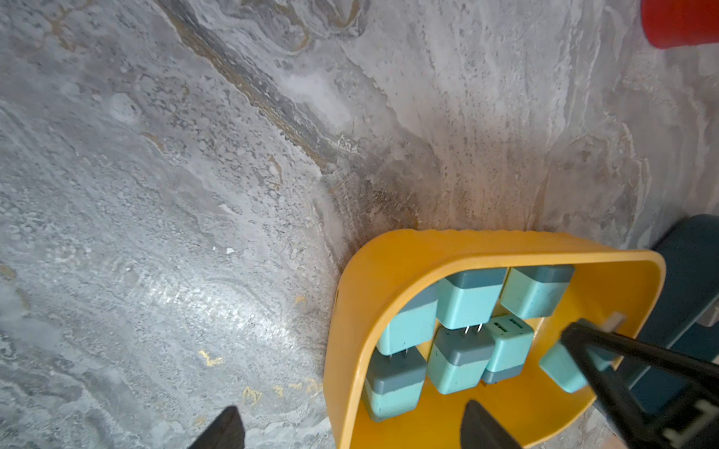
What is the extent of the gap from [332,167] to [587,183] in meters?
0.216

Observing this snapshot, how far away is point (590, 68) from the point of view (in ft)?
0.679

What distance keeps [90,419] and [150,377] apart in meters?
0.037

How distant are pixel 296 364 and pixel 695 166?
41.0cm

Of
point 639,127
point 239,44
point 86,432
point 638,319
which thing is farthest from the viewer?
point 639,127

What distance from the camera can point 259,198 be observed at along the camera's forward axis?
0.495 feet

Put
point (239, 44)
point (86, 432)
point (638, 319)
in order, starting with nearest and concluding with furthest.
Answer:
point (239, 44) → point (86, 432) → point (638, 319)

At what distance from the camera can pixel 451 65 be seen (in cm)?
16.7

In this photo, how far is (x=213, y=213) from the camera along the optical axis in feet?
0.474

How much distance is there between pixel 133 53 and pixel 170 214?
6.0 centimetres

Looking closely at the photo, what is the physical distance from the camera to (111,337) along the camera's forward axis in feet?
0.473

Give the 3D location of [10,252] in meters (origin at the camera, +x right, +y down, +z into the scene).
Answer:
(-0.144, 0.011, 0.118)

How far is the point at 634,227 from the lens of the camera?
0.300 meters

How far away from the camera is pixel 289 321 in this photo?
0.598 feet

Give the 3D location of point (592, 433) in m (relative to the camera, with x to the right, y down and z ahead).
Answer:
(0.399, 0.336, 0.498)

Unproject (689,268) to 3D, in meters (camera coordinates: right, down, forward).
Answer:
(0.311, 0.039, 0.286)

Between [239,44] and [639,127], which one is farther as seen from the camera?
[639,127]

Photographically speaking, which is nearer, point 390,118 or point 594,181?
point 390,118

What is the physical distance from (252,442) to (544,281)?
240mm

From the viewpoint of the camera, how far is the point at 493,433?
0.075 meters

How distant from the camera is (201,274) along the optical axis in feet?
0.499

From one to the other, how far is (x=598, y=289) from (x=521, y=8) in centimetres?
20.2

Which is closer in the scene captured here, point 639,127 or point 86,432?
point 86,432
